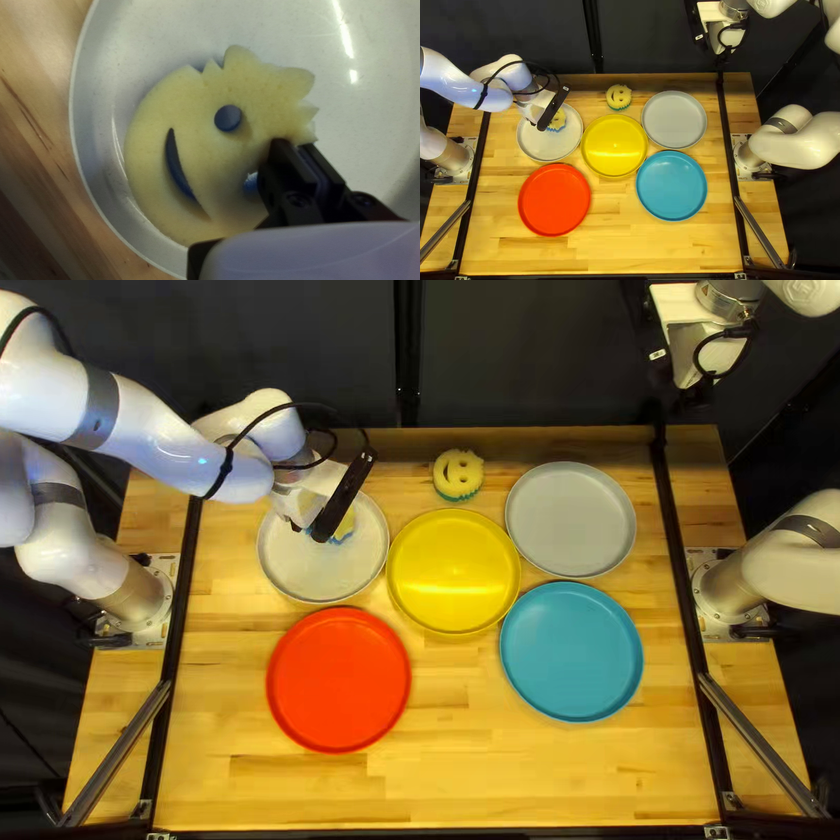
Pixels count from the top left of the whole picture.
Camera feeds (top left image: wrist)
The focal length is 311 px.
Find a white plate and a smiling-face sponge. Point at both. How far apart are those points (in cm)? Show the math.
White plate: at (119, 111), depth ≈ 19.3 cm
Smiling-face sponge: at (201, 152), depth ≈ 15.5 cm
Gap across the image ≈ 5.4 cm
Depth gap = 19.3 - 15.5 = 3.8 cm
Straight-line distance = sqrt(gap across the image^2 + depth gap^2) = sqrt(5.4^2 + 3.8^2) = 6.6 cm
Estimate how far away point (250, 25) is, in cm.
18.0
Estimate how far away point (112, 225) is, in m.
0.199
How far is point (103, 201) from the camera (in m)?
0.197
